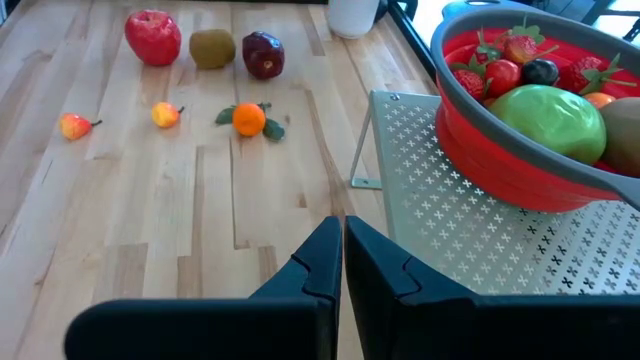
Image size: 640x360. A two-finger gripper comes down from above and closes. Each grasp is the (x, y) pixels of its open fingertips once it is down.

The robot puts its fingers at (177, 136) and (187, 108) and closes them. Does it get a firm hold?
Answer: No

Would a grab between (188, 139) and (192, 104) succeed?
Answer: No

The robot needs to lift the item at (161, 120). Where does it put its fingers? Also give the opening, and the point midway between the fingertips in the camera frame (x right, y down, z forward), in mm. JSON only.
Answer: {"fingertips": [[167, 135], [178, 108]], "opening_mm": 53, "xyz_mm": [-195, -79, 440]}

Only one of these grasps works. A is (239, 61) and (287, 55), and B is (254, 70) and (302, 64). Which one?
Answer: A

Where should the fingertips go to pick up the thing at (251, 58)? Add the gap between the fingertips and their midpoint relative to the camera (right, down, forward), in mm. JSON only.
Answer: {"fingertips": [[238, 59], [287, 54]], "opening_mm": 78, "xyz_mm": [-85, -194, 514]}

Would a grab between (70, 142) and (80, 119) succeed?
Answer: Yes

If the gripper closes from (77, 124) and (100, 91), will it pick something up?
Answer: No

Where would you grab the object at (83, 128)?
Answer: [[61, 149], [89, 112]]

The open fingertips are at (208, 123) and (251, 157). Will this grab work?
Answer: No

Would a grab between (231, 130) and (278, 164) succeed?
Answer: No

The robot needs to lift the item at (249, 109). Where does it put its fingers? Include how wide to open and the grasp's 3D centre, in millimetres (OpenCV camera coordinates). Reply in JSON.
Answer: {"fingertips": [[227, 133], [270, 121]], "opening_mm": 62, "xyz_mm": [-92, -72, 446]}

